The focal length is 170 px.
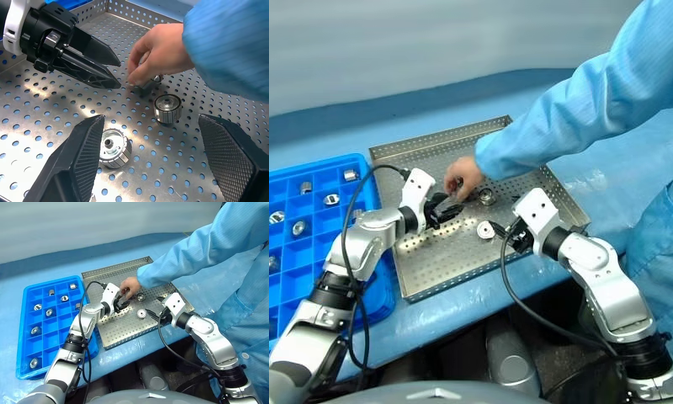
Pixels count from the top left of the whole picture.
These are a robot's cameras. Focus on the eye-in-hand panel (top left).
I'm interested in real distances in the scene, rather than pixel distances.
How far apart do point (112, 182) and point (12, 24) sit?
18.2cm

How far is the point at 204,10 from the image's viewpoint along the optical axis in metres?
0.12

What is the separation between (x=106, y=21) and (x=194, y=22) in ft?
1.09

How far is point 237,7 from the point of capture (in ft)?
0.32

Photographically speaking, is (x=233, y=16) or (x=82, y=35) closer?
(x=233, y=16)

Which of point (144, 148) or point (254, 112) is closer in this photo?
point (144, 148)

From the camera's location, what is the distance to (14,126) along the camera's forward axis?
191 millimetres

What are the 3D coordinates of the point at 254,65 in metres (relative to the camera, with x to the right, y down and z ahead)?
(0.077, -0.022, 0.102)

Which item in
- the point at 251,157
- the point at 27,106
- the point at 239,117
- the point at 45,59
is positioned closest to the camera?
the point at 251,157

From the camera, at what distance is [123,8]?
416mm

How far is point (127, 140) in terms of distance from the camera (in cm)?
18.8

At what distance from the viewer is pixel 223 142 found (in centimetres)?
7.6

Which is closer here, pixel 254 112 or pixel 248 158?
pixel 248 158

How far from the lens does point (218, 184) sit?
79 millimetres

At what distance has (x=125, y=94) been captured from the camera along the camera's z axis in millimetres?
259

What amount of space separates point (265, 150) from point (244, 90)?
0.19 metres

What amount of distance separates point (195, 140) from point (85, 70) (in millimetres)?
173

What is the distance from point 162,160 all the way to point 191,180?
0.04m

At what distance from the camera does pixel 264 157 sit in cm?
6.1

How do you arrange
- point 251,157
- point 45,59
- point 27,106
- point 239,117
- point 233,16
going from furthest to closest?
point 239,117, point 27,106, point 45,59, point 233,16, point 251,157

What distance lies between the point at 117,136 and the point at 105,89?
95 millimetres

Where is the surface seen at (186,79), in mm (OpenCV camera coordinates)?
(106, -41, 320)

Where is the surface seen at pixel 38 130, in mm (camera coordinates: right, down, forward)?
(-109, 35, 193)
